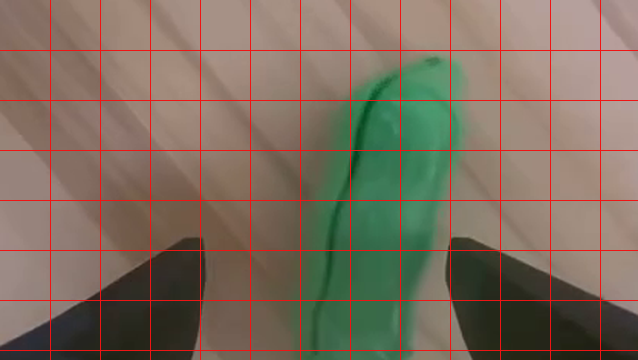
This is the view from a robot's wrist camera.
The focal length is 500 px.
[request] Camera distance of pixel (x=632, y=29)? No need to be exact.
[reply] About 14 cm.
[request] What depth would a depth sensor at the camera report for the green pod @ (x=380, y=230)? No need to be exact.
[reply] About 11 cm.
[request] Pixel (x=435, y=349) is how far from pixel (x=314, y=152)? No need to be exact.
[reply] About 7 cm.
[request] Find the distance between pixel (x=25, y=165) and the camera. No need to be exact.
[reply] About 13 cm.
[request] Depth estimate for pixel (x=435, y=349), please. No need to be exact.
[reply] About 15 cm.
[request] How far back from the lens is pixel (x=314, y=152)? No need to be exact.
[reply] About 14 cm.
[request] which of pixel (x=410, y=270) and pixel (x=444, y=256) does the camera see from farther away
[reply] Pixel (x=444, y=256).
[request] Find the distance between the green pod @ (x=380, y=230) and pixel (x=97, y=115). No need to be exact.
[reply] About 8 cm.
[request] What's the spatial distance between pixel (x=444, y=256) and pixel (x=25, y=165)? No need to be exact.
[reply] About 12 cm.
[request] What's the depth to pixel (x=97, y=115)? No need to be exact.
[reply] About 13 cm.
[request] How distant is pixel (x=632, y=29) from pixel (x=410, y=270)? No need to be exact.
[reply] About 9 cm.
